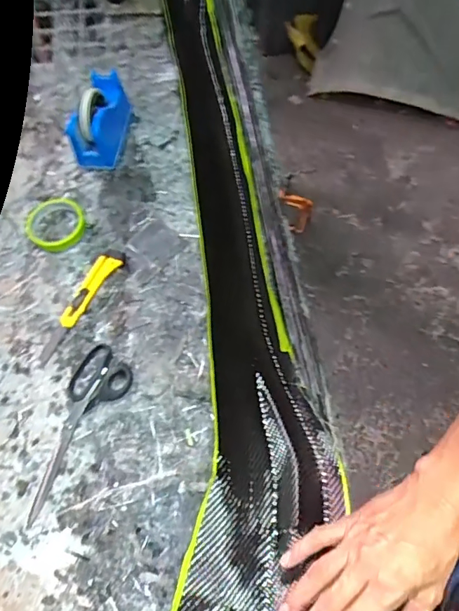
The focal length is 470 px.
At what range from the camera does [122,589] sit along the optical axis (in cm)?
55.6

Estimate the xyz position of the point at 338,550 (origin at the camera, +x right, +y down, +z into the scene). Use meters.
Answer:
(0.088, 0.197, 0.379)

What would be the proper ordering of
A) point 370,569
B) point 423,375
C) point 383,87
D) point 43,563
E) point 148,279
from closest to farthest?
point 370,569 < point 43,563 < point 148,279 < point 423,375 < point 383,87

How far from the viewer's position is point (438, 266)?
1703 millimetres

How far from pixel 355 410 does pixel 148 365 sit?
93.2 centimetres

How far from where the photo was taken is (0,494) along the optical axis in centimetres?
60.8

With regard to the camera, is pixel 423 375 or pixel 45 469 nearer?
pixel 45 469

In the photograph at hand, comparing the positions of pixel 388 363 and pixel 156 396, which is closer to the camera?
pixel 156 396

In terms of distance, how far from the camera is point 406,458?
4.429 ft

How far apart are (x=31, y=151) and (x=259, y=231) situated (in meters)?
0.465

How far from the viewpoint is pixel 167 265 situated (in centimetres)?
75.4

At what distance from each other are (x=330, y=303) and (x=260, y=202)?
913 millimetres

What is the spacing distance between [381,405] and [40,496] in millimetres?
1090

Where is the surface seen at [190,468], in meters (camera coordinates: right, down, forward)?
(-0.051, 0.213, 0.616)

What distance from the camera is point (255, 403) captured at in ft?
1.805

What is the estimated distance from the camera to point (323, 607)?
36.5cm

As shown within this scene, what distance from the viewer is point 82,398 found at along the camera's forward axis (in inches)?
26.12

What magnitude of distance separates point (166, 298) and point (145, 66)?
1.882 feet

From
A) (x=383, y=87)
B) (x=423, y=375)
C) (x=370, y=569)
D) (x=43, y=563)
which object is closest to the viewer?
(x=370, y=569)

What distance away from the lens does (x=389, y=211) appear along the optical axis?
1.832 meters

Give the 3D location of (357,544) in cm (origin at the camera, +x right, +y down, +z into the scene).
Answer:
(10.2, 19.0, 37.4)

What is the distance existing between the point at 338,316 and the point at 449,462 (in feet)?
4.011
